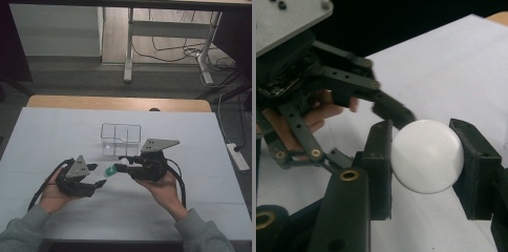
Quick check: how far is point 416,16 from the round white cap seen at 427,157? Roughly is fine. Tell me briefly.
=> About 87 centimetres, straight-line.
delta depth point 410,46 vs point 399,185? Roughly is fine. Tell me briefly.
=> Point 410,46 sits 23 centimetres further back.
how much further back is point 309,163 compared to point 392,151
Roughly is fine. Tell me briefly.
=> About 9 centimetres.
What depth would a depth sensor at the camera report for point 335,156? Roughly is fine. Tell me briefly.
=> Looks like 16 centimetres.
depth from camera for the round white cap seen at 427,157
Roughly is fine. Tell me briefly.
=> That's 8 centimetres.
Please tell me the depth of point 416,16 as seen from the camera. Roughly is fine. Tell me briefly.
=> 84 centimetres.
Report the depth value at point 482,77. Roughly is fine. Tell me briefly.
=> Roughly 34 centimetres from the viewpoint.
